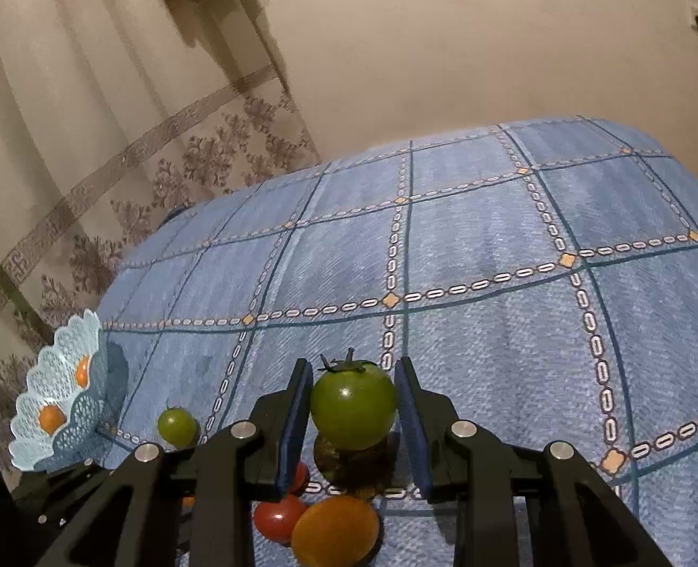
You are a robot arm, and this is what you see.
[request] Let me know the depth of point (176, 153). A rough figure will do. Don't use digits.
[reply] Twenty-five inches
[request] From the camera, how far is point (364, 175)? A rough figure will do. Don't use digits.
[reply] Fifteen inches
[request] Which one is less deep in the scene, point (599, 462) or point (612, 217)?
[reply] Point (599, 462)
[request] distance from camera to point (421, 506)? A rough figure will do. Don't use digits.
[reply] Five inches
